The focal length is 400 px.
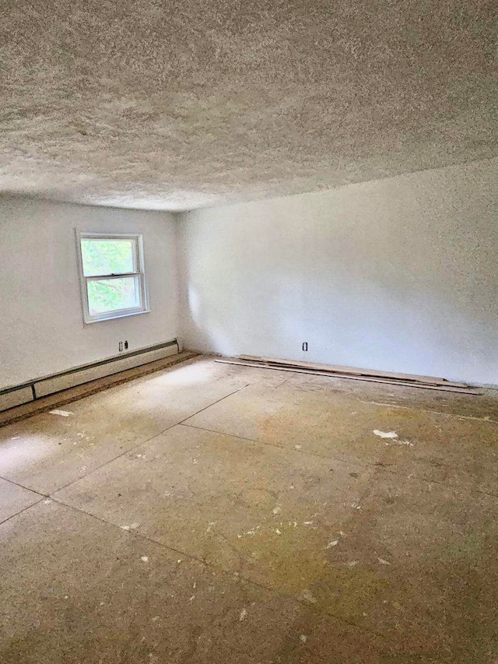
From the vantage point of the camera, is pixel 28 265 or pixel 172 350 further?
pixel 172 350

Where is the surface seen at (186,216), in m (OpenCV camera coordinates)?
(-0.96, -1.77, 6.15)

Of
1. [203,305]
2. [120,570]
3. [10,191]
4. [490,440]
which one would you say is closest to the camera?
[120,570]

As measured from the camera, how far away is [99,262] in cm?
519

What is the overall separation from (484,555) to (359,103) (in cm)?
245

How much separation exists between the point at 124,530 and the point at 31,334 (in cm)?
290

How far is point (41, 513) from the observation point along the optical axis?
2471mm

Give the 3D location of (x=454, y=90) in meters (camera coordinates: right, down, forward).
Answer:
(1.08, -1.27, 2.11)

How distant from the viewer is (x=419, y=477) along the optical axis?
8.93 feet

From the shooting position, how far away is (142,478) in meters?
2.82

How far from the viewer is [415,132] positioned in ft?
9.18

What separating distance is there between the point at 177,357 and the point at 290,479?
369 centimetres

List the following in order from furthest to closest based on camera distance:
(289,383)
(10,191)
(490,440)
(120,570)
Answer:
(289,383) > (10,191) > (490,440) > (120,570)

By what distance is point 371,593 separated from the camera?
181 centimetres

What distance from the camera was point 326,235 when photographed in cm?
500

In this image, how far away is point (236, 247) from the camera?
227 inches

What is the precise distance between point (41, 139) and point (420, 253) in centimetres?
374

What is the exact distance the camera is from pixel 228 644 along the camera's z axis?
159 centimetres

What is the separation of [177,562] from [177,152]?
105 inches

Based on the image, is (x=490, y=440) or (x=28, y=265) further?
(x=28, y=265)

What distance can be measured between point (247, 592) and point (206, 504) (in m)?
0.72

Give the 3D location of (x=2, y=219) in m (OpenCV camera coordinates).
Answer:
(-2.49, -1.14, 4.04)

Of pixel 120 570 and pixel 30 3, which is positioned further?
pixel 120 570
